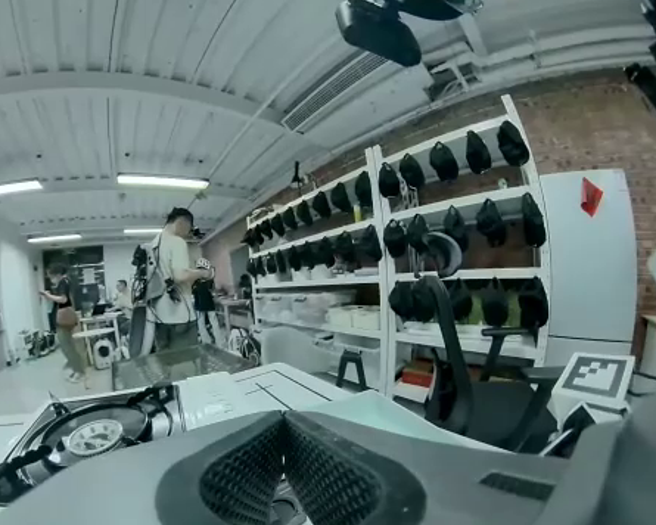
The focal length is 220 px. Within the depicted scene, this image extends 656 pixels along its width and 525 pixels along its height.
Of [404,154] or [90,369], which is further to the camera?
[90,369]

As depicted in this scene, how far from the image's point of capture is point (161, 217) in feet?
14.531

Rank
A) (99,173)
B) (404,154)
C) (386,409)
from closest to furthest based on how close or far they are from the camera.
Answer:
(386,409), (404,154), (99,173)

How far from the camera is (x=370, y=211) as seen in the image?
218.0 cm

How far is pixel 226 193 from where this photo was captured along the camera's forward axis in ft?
13.455

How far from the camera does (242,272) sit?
4.402m

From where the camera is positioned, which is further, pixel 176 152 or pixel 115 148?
pixel 176 152

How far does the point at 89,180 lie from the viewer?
7.398 feet

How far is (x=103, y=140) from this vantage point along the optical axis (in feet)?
5.869

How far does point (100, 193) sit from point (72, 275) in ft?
6.992

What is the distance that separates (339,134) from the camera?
2581 mm

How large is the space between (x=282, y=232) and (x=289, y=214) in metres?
0.274

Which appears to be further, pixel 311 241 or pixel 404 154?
pixel 311 241

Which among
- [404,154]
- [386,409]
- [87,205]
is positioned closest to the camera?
[386,409]

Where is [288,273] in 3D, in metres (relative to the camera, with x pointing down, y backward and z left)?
(0.130, -2.708, 0.483)

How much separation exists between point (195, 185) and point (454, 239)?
3.254m

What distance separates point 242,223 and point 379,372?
13.846 feet

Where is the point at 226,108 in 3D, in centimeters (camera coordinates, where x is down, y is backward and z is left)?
(-158.6, -190.9, 91.6)

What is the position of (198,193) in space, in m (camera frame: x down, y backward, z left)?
(-1.226, -3.300, 2.087)

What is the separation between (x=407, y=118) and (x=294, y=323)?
251.5cm

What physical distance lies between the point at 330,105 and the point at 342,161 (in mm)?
878

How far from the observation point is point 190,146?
2625mm

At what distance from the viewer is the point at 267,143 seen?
10.130ft
